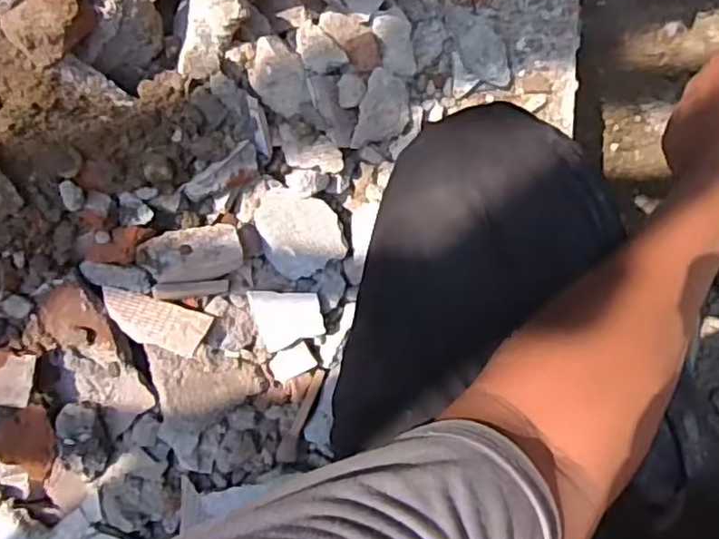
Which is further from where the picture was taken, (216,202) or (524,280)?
(216,202)

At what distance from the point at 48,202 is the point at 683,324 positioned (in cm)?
44.9

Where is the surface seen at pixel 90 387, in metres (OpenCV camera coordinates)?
(-0.230, 0.100, 0.540)

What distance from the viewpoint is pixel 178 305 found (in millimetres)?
549

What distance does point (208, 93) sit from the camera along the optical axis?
52.6cm

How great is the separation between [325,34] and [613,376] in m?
0.371

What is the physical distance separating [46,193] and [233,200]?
14.7 cm

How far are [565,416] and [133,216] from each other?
1.182 feet

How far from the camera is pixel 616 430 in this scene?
13.76 inches

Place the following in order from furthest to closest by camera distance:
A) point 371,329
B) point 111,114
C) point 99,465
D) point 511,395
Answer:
1. point 99,465
2. point 111,114
3. point 371,329
4. point 511,395

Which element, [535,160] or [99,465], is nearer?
[535,160]

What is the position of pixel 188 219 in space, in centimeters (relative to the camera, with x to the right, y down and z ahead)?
(-14.5, -4.2, 54.4)

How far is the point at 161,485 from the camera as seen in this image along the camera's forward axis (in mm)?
571

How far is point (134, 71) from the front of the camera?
20.86 inches

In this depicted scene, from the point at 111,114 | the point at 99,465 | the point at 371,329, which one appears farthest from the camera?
the point at 99,465

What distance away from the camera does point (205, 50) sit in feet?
1.743

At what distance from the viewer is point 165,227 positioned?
21.40 inches

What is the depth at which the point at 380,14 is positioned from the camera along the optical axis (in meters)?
0.589

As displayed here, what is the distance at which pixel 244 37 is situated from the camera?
1.822 feet

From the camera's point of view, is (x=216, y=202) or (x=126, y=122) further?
(x=216, y=202)

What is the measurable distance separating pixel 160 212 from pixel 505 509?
0.377m

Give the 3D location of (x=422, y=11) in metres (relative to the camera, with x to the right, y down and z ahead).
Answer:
(0.056, -0.236, 0.611)

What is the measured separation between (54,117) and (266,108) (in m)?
0.171
